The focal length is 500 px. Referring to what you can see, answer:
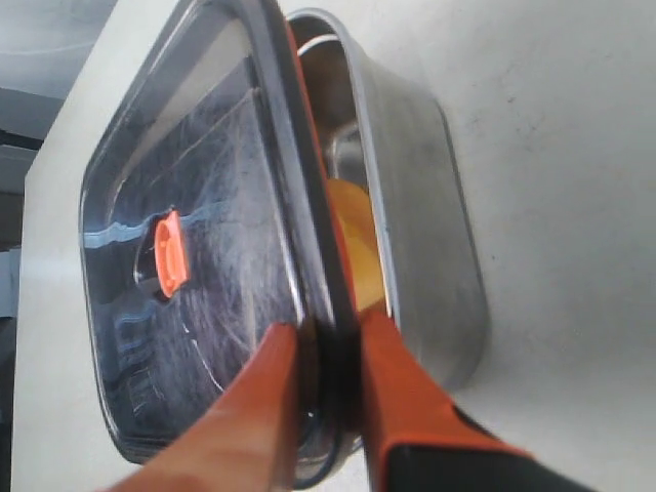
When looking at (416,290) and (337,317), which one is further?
(416,290)

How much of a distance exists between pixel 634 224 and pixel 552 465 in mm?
77

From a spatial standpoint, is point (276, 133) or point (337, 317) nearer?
point (337, 317)

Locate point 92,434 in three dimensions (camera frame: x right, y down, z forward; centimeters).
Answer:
(-20.4, 18.2, 44.4)

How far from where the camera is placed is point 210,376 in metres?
0.174

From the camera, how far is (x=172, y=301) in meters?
0.197

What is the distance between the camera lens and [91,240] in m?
0.279

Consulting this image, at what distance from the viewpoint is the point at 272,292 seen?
0.452 feet

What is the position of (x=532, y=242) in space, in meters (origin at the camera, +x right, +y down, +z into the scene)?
(0.069, 0.006, 0.169)

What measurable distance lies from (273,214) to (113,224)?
6.05 inches

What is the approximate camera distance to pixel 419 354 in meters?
0.158

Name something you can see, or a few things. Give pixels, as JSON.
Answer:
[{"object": "cheese", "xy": [354, 247]}]

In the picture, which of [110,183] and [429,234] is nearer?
[429,234]

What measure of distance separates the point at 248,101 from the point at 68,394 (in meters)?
0.475

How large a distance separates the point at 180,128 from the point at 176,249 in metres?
0.046

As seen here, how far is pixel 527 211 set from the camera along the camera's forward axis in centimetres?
17.2

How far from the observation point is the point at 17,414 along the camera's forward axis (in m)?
0.647

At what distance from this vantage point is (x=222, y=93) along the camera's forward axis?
0.159 metres
